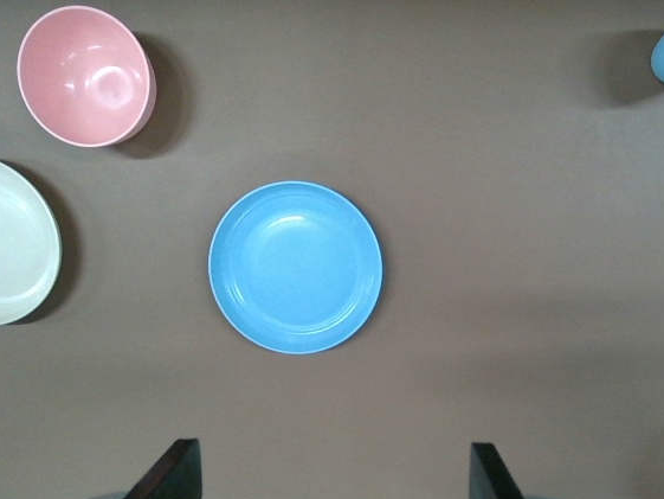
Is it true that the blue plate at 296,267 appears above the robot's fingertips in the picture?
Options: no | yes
yes

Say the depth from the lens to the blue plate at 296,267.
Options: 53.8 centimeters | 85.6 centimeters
53.8 centimeters

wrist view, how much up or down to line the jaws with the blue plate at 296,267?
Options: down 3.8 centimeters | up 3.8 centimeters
up 3.8 centimeters

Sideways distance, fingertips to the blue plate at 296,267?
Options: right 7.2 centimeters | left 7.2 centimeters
left 7.2 centimeters

